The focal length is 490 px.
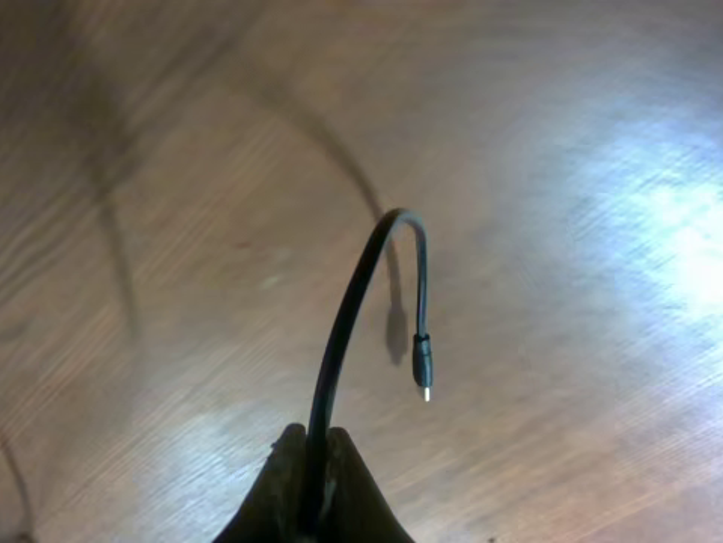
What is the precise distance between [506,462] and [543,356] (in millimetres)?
66

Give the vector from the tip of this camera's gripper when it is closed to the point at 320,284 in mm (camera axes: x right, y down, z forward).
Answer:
(-9, -30, 98)

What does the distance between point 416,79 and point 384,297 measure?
0.082 meters

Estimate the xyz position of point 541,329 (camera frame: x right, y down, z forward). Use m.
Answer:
(0.072, 0.023, 0.203)

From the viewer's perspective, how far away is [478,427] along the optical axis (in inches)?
9.09

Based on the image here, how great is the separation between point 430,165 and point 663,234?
88 millimetres

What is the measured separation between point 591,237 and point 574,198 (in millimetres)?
17

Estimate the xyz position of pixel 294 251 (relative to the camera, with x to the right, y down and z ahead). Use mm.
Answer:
(-26, -8, 185)

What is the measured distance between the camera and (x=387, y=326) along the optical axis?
20.3 centimetres

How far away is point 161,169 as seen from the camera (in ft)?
0.554

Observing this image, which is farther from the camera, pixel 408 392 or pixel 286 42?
pixel 408 392

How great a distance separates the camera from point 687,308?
19.8 centimetres

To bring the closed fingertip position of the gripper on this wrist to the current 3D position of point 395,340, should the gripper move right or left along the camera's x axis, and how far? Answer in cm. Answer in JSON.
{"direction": "right", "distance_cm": 2.2}

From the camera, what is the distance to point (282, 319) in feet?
0.659

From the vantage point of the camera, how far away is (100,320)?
20.1cm

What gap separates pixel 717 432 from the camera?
232 millimetres

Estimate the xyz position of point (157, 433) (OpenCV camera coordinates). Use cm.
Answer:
(-10.2, 8.1, 23.5)

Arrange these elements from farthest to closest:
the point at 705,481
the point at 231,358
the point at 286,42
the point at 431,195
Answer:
the point at 705,481 > the point at 231,358 > the point at 431,195 > the point at 286,42

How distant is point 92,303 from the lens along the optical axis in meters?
0.197

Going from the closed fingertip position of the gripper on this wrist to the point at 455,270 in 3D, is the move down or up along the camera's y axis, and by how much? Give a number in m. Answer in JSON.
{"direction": "up", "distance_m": 0.035}

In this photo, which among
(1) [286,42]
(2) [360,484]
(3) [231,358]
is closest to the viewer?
(2) [360,484]

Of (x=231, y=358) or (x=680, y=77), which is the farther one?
(x=231, y=358)

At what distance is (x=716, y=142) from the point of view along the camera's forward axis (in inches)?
6.55

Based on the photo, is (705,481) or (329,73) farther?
(705,481)

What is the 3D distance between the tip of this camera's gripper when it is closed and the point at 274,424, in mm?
146

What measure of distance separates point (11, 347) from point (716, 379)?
308 millimetres
